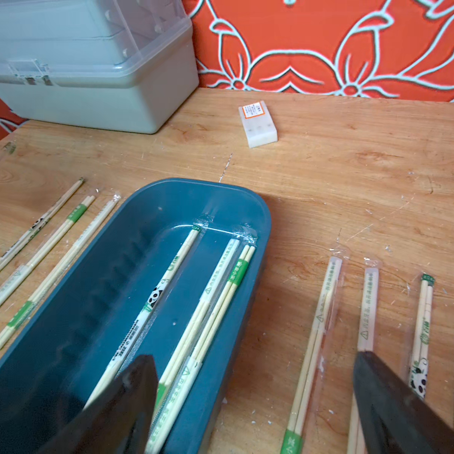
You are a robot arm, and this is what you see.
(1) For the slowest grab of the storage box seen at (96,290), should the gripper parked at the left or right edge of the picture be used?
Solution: right
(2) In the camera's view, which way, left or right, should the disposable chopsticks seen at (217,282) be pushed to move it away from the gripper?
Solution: left
